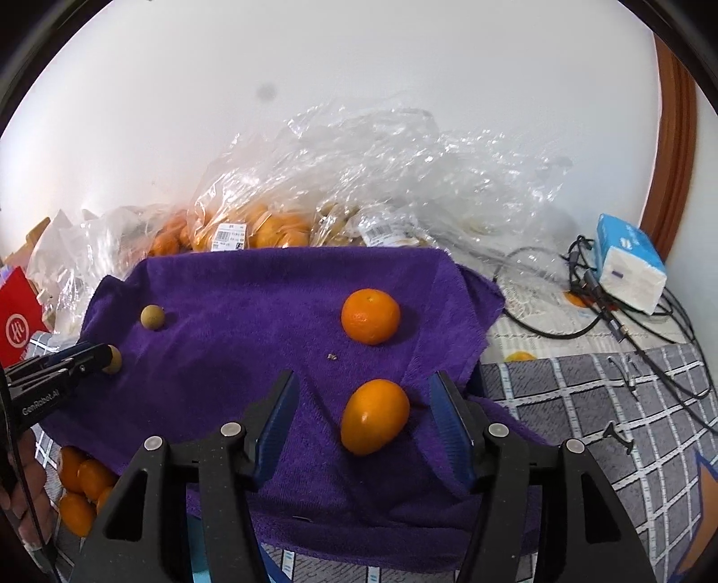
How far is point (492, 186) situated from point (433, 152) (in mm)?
71

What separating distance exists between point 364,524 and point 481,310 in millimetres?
175

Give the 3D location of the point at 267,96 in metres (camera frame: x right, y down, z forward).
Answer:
(-0.125, -0.269, 0.264)

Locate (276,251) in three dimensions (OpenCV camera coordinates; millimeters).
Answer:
(-77, -48, 231)

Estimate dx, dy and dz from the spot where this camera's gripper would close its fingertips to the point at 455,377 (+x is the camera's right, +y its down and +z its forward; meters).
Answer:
(0.048, 0.003, 0.012)

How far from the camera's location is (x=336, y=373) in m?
0.173

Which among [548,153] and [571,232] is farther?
[571,232]

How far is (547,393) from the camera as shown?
148 millimetres

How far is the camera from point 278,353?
0.186 meters

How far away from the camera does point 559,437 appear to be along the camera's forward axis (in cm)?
12.5

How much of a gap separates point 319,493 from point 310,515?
0.043 feet

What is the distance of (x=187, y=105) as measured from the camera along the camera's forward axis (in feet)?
0.861

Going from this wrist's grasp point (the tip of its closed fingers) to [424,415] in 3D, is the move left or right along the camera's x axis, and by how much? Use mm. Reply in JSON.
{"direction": "right", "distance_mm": 32}

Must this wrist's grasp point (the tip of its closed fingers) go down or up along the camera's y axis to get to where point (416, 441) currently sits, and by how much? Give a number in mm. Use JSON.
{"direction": "down", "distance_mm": 36}

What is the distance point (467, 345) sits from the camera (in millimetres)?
149

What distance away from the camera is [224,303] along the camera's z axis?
22.7 cm

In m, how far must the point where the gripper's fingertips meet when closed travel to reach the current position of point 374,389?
0.007

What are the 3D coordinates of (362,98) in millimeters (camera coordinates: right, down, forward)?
(-2, -247, 264)

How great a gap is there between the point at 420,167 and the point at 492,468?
26.7 cm

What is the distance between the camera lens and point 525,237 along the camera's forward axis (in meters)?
0.264

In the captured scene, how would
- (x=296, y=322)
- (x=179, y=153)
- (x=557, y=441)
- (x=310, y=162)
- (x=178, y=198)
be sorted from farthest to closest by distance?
1. (x=178, y=198)
2. (x=179, y=153)
3. (x=310, y=162)
4. (x=296, y=322)
5. (x=557, y=441)

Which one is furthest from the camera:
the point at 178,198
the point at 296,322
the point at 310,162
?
the point at 178,198

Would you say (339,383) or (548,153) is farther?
(548,153)

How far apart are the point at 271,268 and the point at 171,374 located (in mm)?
125

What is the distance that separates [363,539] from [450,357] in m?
0.110

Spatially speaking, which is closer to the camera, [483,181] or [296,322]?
[296,322]

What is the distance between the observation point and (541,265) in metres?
0.250
